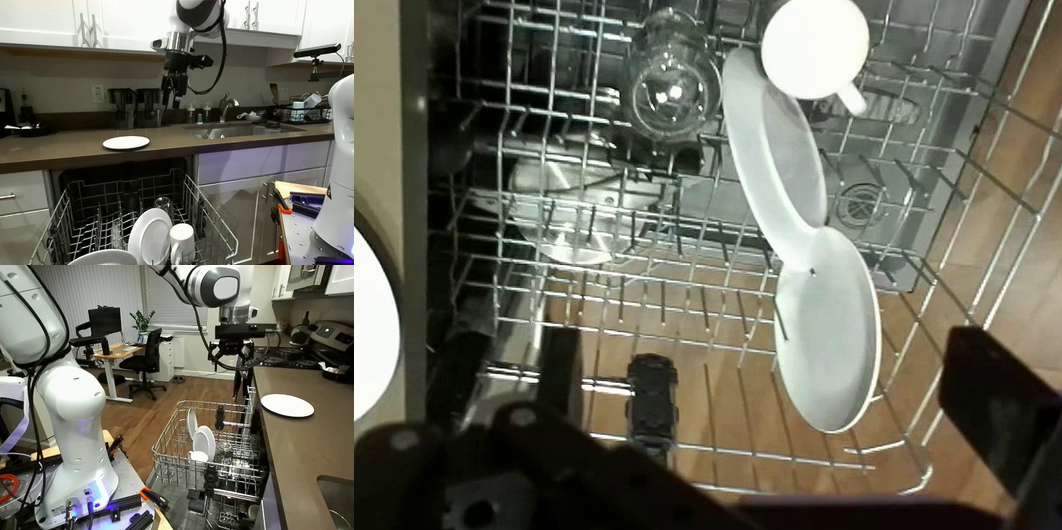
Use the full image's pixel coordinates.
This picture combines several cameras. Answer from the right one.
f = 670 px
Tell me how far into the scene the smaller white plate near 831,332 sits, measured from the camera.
Roughly 65.0 cm
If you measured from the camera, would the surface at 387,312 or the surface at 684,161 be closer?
The surface at 387,312
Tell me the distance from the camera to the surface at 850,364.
Roughly 61.5 cm
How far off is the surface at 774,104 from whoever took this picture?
Roughly 55.6 cm
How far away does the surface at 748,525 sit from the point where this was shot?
Roughly 8.0 cm
